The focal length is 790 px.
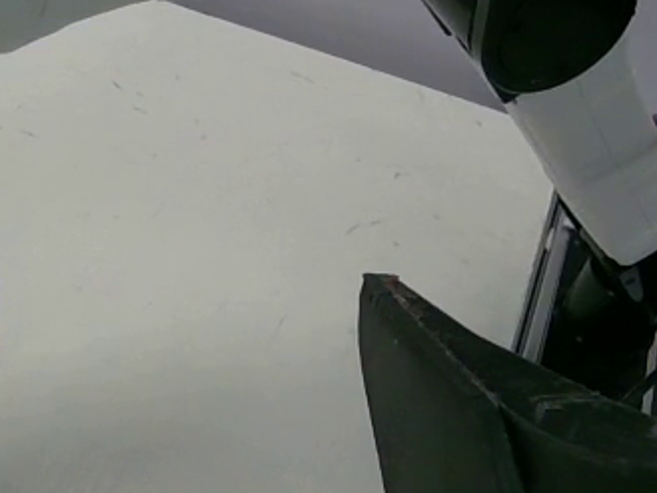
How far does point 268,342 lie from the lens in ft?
1.838

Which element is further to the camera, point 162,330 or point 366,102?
point 366,102

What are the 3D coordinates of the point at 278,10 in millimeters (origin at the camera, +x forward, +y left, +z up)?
(852, 55, 259)

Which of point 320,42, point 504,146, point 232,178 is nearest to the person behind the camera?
point 232,178

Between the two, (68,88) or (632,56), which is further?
(632,56)

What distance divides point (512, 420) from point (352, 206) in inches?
23.19

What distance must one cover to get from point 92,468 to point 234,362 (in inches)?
4.75

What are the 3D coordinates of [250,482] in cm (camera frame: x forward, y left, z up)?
(48.7, 4.9, -14.4)

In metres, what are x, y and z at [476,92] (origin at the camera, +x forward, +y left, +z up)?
(0.838, -0.150, 0.160)

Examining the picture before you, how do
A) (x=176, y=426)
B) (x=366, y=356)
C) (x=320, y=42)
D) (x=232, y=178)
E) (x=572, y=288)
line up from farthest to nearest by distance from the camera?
(x=320, y=42), (x=232, y=178), (x=572, y=288), (x=176, y=426), (x=366, y=356)

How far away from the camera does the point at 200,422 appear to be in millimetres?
507

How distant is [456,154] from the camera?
0.743m

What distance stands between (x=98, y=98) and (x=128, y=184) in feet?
0.400

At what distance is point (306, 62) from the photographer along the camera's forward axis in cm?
80.4

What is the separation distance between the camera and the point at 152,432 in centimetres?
49.5

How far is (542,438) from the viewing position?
76 millimetres

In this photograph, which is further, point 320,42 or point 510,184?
point 320,42

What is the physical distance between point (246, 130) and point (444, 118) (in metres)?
0.196

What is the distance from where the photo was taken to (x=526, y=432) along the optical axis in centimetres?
7.9

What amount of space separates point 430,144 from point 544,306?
196 mm

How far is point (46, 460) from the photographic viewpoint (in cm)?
46.6

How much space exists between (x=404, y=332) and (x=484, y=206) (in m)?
0.596

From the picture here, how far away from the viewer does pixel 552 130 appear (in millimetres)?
382
